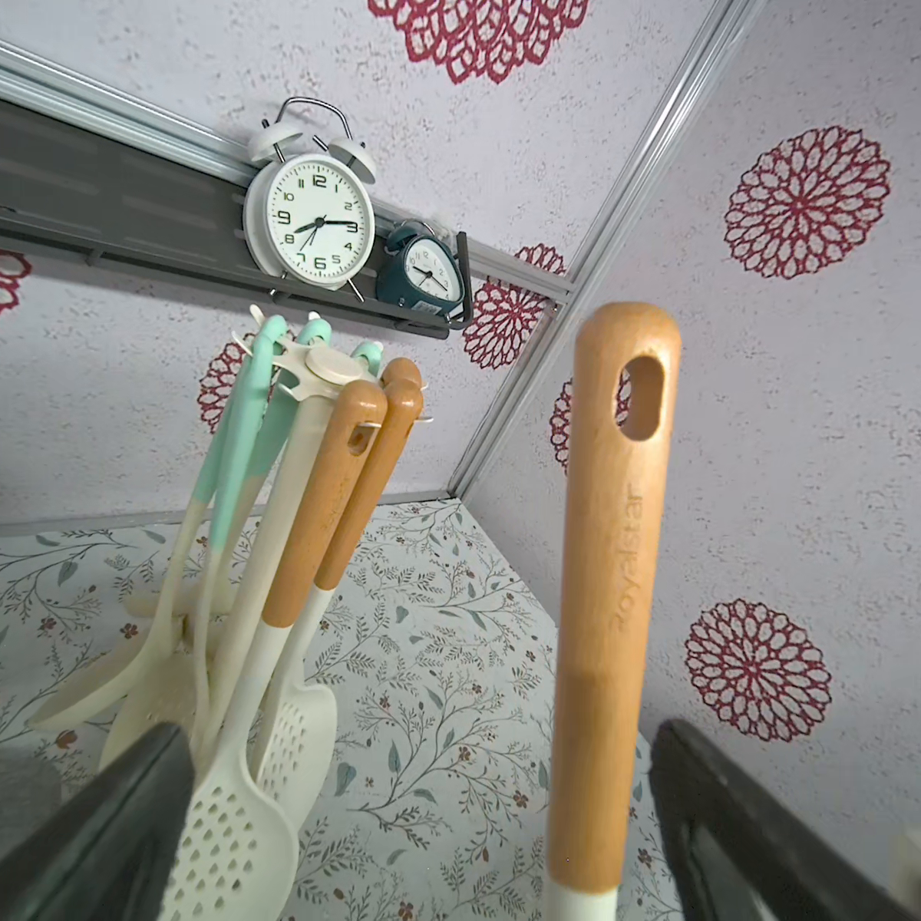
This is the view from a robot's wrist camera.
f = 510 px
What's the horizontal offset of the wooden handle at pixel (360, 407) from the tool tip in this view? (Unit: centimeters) 3.1 to the left
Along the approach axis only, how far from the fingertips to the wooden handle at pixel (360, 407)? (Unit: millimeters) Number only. 137
